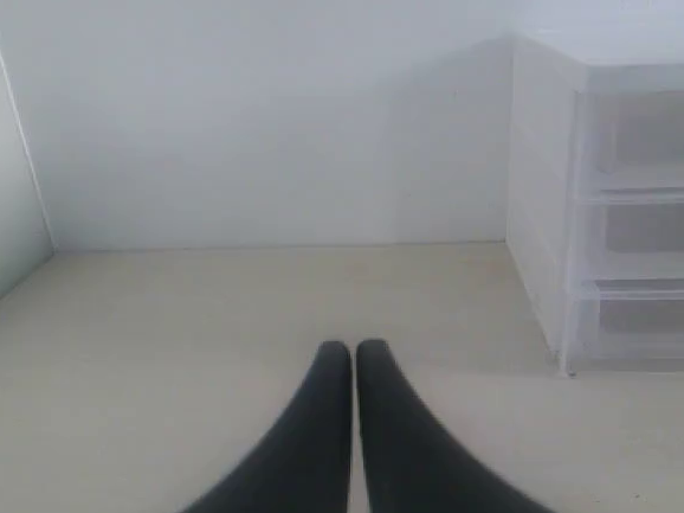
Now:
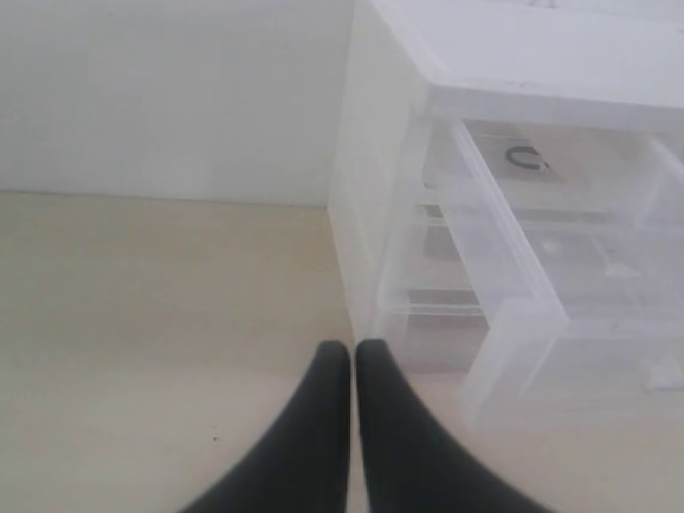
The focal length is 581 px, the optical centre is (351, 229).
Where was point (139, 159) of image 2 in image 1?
[337, 211]
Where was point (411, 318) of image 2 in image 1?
[604, 303]
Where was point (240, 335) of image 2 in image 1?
[437, 341]
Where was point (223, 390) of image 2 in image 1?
[426, 382]
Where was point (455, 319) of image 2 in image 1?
[652, 306]
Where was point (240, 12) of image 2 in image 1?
[414, 73]
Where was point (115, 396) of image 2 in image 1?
hidden
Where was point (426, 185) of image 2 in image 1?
[600, 166]
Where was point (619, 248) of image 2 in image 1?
out of view
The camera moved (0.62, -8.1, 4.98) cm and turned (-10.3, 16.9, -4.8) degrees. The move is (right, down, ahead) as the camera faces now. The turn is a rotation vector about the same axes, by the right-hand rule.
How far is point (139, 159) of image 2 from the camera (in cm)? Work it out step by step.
Same point in image 1: (337, 211)
Lens distortion: small
Without the rotation = (337, 211) rotated by (10.3, -16.9, 4.8) degrees = (163, 91)
Shift in y = 91 − 159 = -68 px
Pixels from centre = 91 − 229 = -138 px
Depth = (focal length × move down − pixels from centre × move ahead) ÷ shift = (581 × (-8.1) − (-138) × 4.98) ÷ (-68) = (-4706.1 − (-687.24)) ÷ (-68) = -4018.86 ÷ (-68) = 59.1 cm
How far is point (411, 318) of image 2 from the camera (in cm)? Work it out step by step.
Same point in image 1: (604, 303)
Lens distortion: small
Without the rotation = (604, 303) rotated by (10.3, -16.9, 4.8) degrees = (415, 208)
Shift in y = 208 − 318 = -110 px
Pixels from centre = 208 − 229 = -21 px
Depth = (focal length × move down − pixels from centre × move ahead) ÷ shift = (581 × (-8.1) − (-21) × 4.98) ÷ (-110) = (-4706.1 − (-104.58)) ÷ (-110) = -4601.52 ÷ (-110) = 41.8 cm
